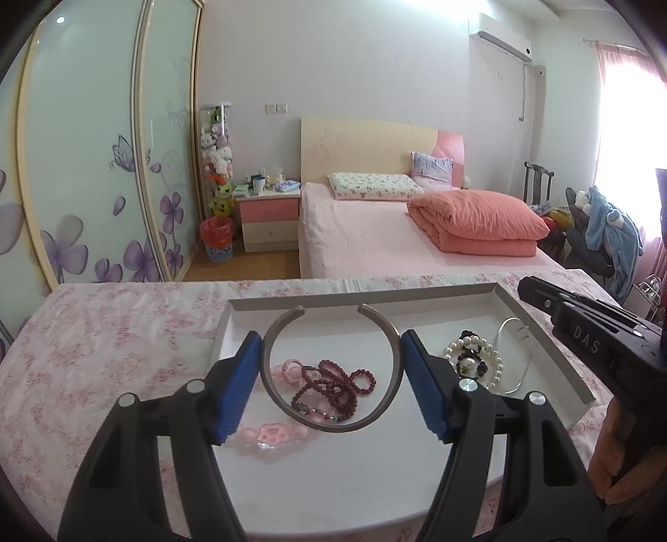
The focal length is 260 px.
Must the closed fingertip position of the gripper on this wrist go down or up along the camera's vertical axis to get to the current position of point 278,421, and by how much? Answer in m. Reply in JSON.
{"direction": "down", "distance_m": 0.077}

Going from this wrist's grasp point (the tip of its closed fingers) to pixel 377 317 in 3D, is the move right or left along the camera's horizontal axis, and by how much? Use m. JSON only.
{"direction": "right", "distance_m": 0.023}

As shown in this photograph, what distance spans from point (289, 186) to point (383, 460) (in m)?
1.885

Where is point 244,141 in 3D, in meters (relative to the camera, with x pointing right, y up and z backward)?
(-0.714, 1.064, -1.801)

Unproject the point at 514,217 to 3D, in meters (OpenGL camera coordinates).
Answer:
(0.914, 0.273, -1.028)

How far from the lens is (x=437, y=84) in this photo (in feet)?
5.610

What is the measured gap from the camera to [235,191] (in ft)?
5.613

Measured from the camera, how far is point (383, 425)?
169 millimetres

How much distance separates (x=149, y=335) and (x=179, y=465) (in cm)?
25.4

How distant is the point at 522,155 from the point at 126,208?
11.883 feet

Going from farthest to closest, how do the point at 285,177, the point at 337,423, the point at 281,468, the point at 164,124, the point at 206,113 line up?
the point at 285,177, the point at 206,113, the point at 164,124, the point at 337,423, the point at 281,468

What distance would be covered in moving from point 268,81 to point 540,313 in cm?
219.1

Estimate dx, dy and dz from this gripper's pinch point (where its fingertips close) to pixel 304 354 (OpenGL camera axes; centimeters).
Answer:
(-2.6, -4.2, -9.8)

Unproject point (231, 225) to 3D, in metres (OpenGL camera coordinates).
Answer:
(-0.745, 0.343, -1.772)

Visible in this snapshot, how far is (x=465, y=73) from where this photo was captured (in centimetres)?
164.3

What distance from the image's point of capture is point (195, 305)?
0.281 metres

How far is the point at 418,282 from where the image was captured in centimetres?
34.2

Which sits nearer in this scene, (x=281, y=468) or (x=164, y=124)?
(x=281, y=468)

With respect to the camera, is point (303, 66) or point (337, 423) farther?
point (303, 66)

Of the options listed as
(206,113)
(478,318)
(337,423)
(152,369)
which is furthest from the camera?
(206,113)

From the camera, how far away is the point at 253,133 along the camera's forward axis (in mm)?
1782

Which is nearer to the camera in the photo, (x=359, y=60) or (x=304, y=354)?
(x=304, y=354)

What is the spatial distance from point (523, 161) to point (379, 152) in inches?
75.15

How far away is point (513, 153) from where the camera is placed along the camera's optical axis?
2.123 metres

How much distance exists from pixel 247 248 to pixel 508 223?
69.36 inches

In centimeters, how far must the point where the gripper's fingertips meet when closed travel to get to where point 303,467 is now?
10.2

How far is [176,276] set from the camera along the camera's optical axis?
59.40 inches
